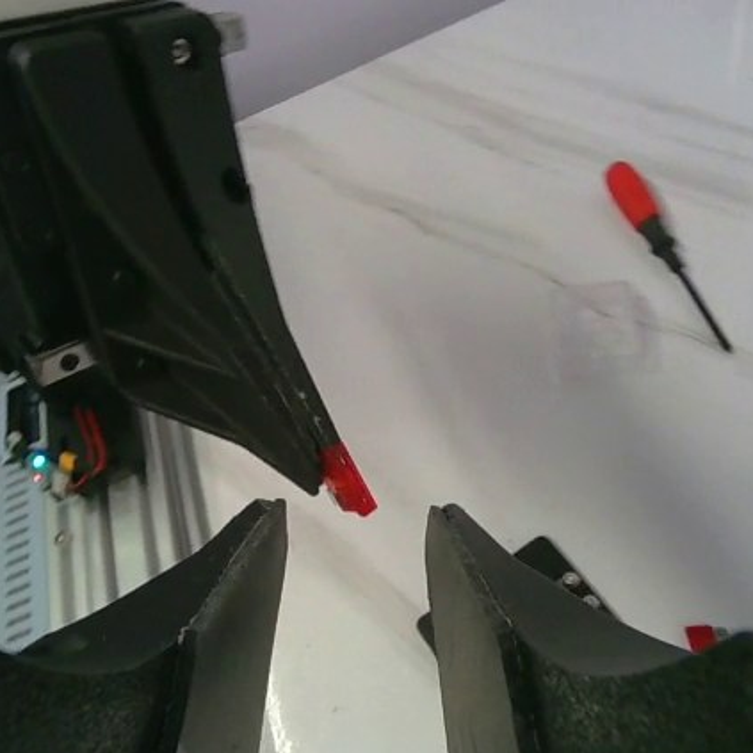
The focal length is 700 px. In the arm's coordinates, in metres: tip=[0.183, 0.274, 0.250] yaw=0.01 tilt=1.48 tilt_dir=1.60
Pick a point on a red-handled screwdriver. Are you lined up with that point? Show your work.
Red-handled screwdriver: pixel (631, 191)
Spot straight below the gripper: (477, 736)
Gap right in the image: about 0.137 m
Gap up in the image: about 0.336 m
Image right, in the arm's axes = (cos(yaw), sin(yaw)) = (cos(0.01), sin(0.01)) = (1.000, 0.010)
Image up, in the arm's axes = (-sin(yaw), cos(yaw)) = (-0.010, 1.000)
Move = gap right * image right + gap up * image up = 0.137 * (1.000, 0.010) + 0.336 * (-0.010, 1.000) = (0.134, 0.337) m
Goal = tip + move = (0.183, 0.274) + (0.134, 0.337) = (0.317, 0.611) m
Distance to move = sqrt(0.134^2 + 0.337^2) = 0.363 m
Lined up (within 0.02 m)? 0.363 >= 0.02, so no
